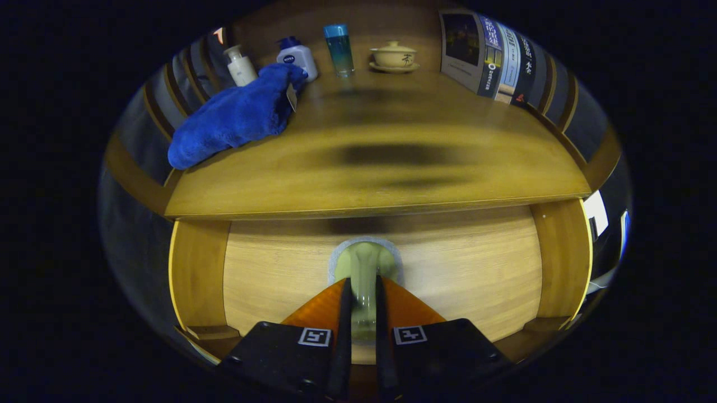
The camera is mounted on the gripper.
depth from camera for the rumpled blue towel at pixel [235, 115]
107 millimetres.
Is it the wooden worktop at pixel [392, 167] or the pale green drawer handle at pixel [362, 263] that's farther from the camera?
The pale green drawer handle.
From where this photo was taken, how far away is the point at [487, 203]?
103 millimetres.
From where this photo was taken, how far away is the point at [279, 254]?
225 millimetres.
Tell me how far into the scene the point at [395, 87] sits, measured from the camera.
192 millimetres.
